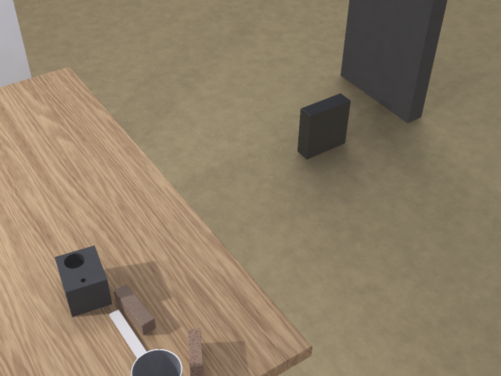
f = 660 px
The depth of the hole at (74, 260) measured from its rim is 25 millimetres.
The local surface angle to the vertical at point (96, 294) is 0°.
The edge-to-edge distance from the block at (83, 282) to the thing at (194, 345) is 173 millimetres.
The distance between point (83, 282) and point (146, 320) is 133 millimetres.
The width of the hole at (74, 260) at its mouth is 38 millimetres.
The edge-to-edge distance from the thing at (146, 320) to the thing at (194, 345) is 70 millimetres.
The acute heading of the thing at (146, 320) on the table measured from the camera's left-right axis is 52°.
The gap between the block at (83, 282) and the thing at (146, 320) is 8 millimetres.
